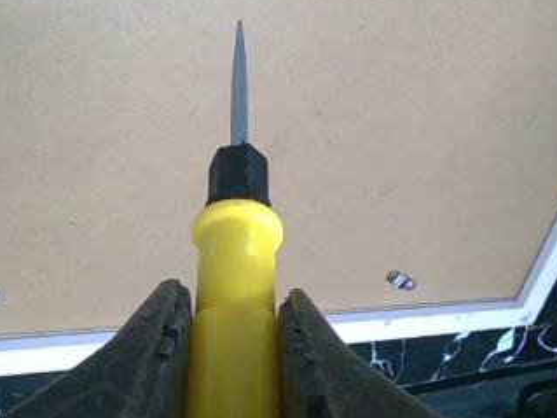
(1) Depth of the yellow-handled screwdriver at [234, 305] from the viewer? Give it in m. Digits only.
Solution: 0.118
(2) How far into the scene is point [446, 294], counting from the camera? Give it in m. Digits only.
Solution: 0.439
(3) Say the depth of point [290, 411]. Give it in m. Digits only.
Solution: 0.085
